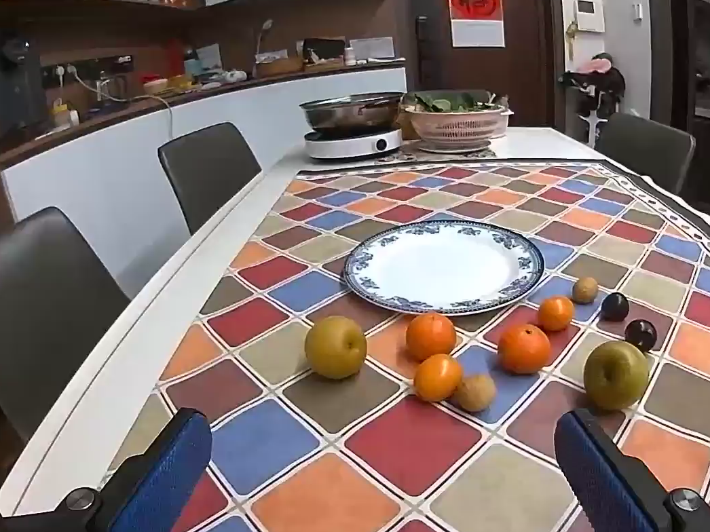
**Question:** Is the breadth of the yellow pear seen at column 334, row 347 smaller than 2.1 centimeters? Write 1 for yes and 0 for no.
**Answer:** 0

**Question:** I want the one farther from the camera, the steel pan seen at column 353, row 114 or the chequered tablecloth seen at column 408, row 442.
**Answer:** I think the steel pan.

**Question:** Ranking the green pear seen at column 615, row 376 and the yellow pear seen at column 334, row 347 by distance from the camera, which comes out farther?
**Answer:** the yellow pear

